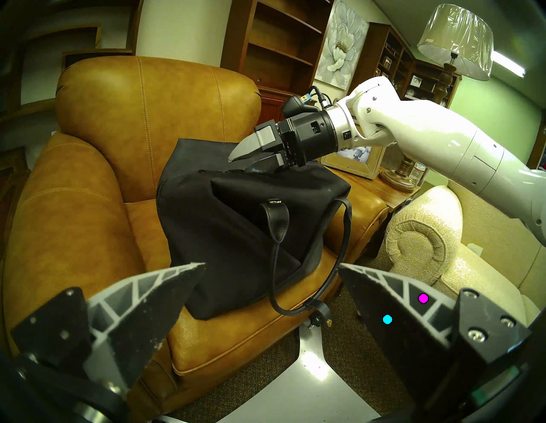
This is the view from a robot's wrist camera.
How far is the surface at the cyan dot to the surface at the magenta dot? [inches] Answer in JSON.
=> {"value_in": 0.6}
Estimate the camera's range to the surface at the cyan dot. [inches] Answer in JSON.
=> {"value_in": 2.8}
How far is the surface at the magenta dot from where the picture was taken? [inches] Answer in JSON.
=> {"value_in": 2.6}
